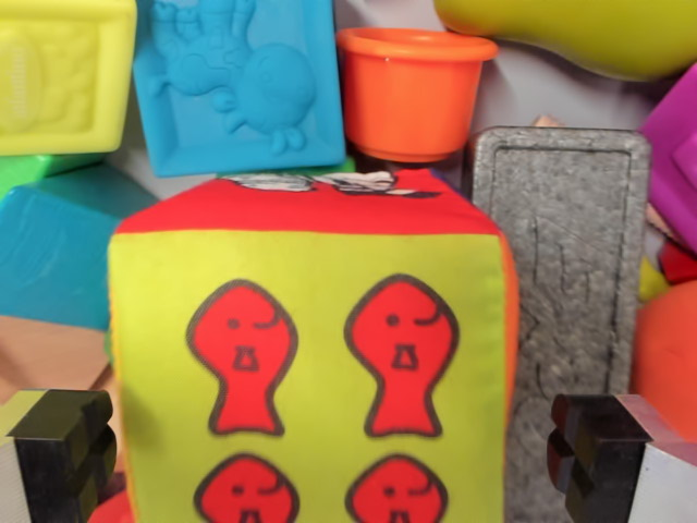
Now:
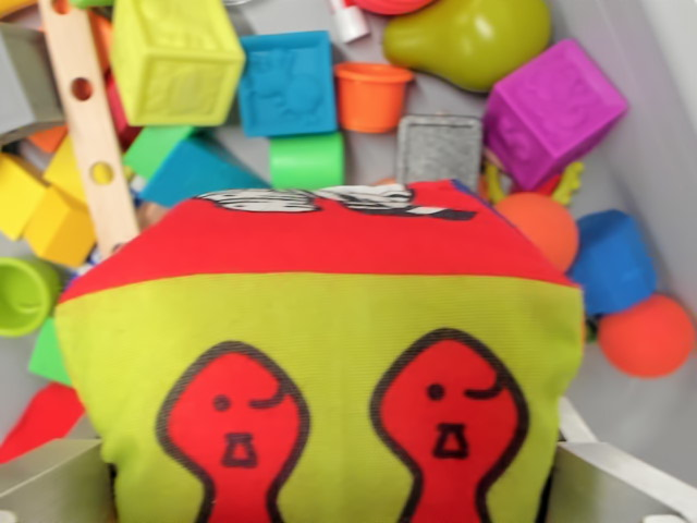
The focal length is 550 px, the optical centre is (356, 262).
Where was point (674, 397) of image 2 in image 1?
out of view
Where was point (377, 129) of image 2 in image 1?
[429, 156]
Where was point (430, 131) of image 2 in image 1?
[540, 160]
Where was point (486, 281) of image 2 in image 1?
moved
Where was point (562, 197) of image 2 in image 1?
out of view
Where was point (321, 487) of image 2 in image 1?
moved
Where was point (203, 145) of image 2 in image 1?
[82, 191]
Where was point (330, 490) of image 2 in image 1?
moved
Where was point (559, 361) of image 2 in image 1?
moved
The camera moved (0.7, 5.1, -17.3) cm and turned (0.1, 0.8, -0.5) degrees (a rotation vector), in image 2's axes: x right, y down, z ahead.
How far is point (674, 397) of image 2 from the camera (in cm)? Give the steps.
Match in image 1: out of view, so can't triangulate
Depth by eye ≈ 43.4 cm
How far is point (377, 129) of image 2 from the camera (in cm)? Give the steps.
Match in image 1: (429, 156)
Lens distortion: small
Corrected for the turn = (429, 156) rotated by (-0.1, -0.8, 0.5) degrees = (422, 158)
Disparity in x = 422 − 377 = 45 px
Pixels from centre = 422 − 356 = 66 px
Depth = (focal length × move right − pixels from centre × move ahead) / disparity = (550 × 0.7 − 66 × (-17.3)) / 45 = (385 − (-1141.8)) / 45 = 1526.8 / 45 = 33.9 cm
